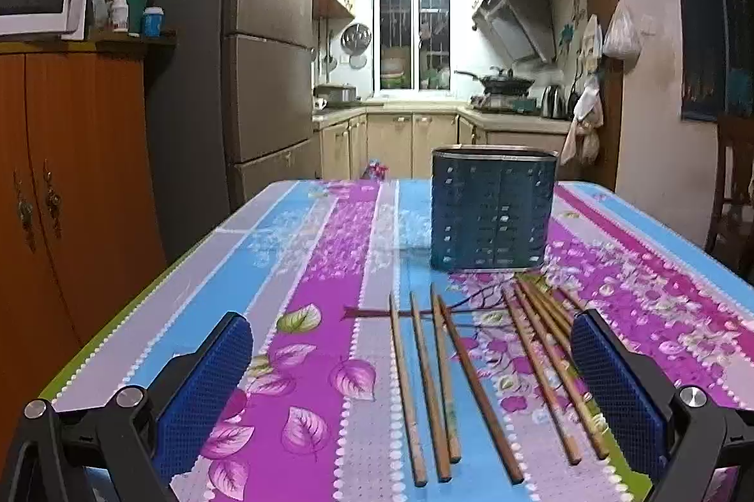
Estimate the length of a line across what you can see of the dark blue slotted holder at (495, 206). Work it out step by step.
Actual size ≈ 14.3 cm
Edges: (431, 208), (551, 209)
Size in pixels = √((551 − 431)² + (209 − 208)²) = 120 px
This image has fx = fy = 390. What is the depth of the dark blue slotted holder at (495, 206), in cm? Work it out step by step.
Depth = focal length × actual size / size in pixels = 390 × 14.3 / 120 = 46.5 cm
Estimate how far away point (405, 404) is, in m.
0.26
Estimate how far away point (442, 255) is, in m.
0.47
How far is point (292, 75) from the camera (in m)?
1.24
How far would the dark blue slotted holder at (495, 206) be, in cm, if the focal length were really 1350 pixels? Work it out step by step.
Depth = focal length × actual size / size in pixels = 1350 × 14.3 / 120 = 160.9 cm
